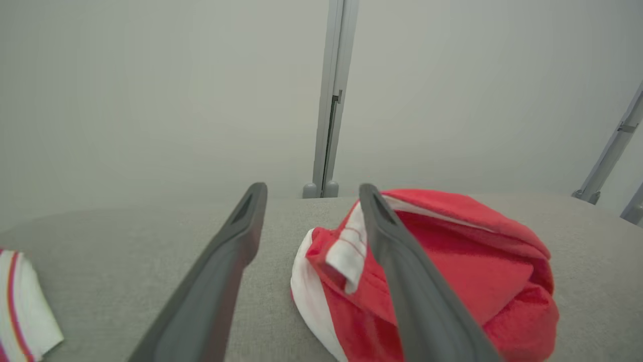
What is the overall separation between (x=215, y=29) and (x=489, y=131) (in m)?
0.799

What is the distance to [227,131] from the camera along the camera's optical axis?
1.958 feet

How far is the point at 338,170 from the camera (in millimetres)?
728

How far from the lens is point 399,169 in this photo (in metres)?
0.763

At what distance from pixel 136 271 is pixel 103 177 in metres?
0.478

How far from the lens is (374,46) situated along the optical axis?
1.935 ft

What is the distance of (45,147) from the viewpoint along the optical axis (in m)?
0.528

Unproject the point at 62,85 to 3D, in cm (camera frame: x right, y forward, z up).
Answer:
(-53.8, 48.4, 18.2)

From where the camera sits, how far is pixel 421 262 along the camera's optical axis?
0.068 metres

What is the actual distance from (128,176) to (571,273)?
0.855 metres

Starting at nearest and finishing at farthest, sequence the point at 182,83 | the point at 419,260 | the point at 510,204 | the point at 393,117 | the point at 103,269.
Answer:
the point at 419,260, the point at 103,269, the point at 510,204, the point at 182,83, the point at 393,117

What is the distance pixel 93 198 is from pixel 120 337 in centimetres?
58.5

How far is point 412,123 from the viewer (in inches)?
27.54

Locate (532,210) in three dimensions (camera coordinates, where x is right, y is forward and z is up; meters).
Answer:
(0.386, 0.439, -0.068)

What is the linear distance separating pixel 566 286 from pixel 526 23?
67.6 centimetres

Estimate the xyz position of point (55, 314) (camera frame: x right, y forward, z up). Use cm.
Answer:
(-23.7, 20.4, -12.6)

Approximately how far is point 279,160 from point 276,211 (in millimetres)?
292

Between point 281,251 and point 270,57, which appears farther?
point 270,57

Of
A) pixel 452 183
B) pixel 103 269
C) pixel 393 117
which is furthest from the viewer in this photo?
pixel 452 183

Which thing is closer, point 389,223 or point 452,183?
point 389,223

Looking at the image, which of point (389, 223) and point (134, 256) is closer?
point (389, 223)

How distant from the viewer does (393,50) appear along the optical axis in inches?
23.69

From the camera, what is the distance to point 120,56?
48.5 centimetres
